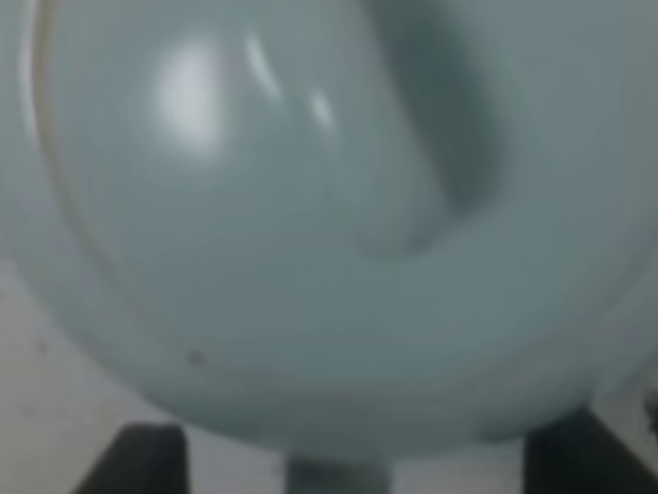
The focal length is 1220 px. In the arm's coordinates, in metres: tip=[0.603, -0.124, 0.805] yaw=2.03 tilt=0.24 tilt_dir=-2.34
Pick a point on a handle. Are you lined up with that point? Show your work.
Handle: pixel (323, 47)
Where the gripper would land: (337, 322)
Gap right in the image ≈ 0.001 m
Gap up in the image ≈ 0.044 m
Image right, in the arm's axes = (cos(yaw), sin(yaw)) = (cos(2.03), sin(2.03)) = (-0.443, 0.896)
Image up, in the arm's axes = (-sin(yaw), cos(yaw)) = (-0.896, -0.443)
Move = gap right · image right + gap up · image up = 0.001 · (-0.443, 0.896) + 0.044 · (-0.896, -0.443) = (-0.040, -0.019) m
Target = tip + move = (0.603, -0.124) + (-0.040, -0.019) = (0.563, -0.143) m
Distance to move = √((-0.040)² + (-0.019)²) = 0.044 m
Lined up (within 0.02 m)? 0.044 ≥ 0.02, so no
